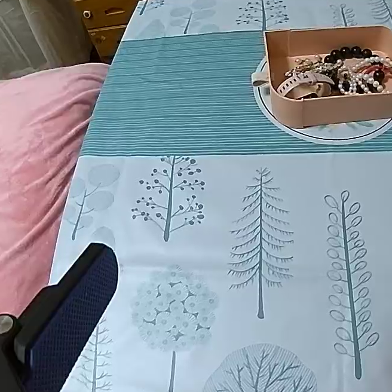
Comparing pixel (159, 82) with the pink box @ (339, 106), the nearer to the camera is the pink box @ (339, 106).
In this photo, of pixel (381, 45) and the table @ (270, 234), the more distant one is pixel (381, 45).
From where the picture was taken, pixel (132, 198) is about 42.5 cm away.
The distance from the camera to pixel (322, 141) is 39.8 cm.
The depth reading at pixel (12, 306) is 54.3 cm.
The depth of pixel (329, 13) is 50.1 cm.
